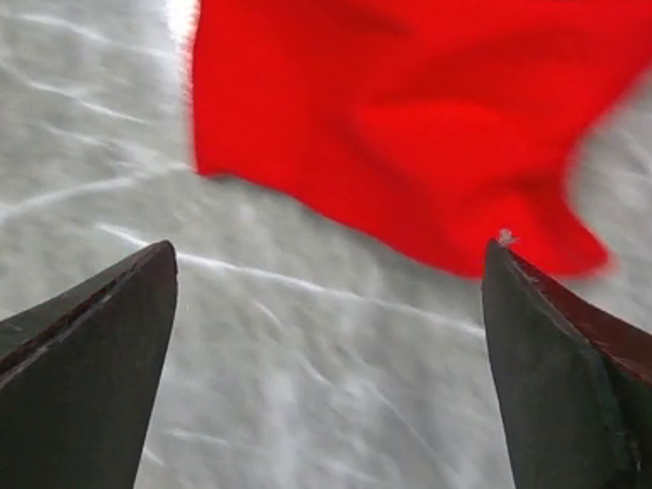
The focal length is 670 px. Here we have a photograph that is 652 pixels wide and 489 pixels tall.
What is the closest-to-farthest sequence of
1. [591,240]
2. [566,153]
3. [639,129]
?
1. [566,153]
2. [591,240]
3. [639,129]

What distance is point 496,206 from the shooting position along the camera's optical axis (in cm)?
21.5

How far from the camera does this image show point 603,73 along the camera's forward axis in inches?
8.30

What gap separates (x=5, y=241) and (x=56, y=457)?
23.1 cm

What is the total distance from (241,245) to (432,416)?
10.8cm

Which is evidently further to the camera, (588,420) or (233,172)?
(233,172)

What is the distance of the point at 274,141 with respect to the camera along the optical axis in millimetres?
267

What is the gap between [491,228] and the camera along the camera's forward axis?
21.6 centimetres

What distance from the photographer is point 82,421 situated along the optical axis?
4.06 inches

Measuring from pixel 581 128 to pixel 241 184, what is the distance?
140 mm

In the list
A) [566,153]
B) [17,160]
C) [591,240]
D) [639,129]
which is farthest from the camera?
[17,160]

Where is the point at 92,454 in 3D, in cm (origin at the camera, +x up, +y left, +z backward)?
(-3.2, 3.6, -10.7)

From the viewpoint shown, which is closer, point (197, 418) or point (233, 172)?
point (233, 172)

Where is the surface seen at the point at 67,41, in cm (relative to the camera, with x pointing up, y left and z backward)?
(8.8, 11.3, -28.6)

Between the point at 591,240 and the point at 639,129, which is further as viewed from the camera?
the point at 639,129

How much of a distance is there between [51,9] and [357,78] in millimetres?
151

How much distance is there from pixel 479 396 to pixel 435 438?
0.086 ft

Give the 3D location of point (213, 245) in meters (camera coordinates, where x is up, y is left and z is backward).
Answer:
(0.000, 0.048, -0.290)

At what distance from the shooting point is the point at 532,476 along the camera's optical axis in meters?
0.111

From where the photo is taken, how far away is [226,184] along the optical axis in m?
0.286

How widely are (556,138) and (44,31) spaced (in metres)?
0.219

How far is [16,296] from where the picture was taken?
0.302 m

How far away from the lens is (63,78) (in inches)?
11.36
